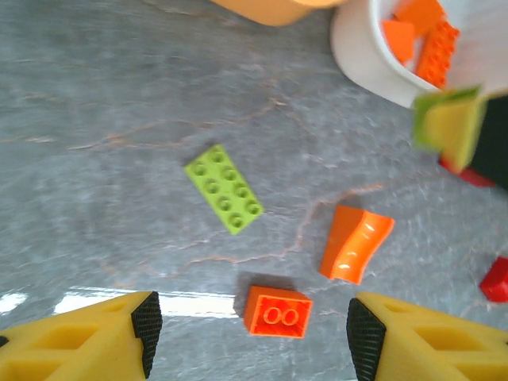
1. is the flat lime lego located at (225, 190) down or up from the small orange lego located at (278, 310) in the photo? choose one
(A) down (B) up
(B) up
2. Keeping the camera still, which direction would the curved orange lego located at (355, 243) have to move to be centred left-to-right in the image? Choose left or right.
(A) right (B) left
(B) left
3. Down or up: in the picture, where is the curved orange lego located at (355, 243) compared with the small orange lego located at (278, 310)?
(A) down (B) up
(B) up
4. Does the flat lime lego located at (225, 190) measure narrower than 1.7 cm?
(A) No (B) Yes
(A) No
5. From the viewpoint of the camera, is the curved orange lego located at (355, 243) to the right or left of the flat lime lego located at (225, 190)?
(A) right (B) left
(A) right
